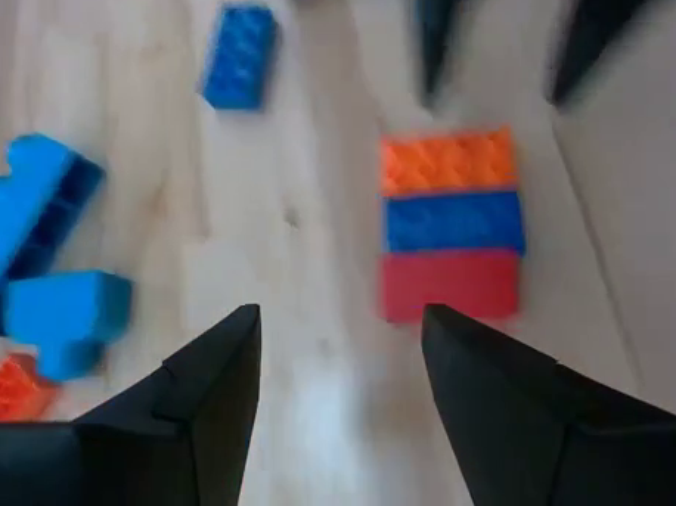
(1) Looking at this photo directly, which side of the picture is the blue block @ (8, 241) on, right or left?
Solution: left
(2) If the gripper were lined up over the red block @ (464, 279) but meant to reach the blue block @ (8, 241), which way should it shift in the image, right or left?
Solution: left
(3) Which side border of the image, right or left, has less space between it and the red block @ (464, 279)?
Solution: right
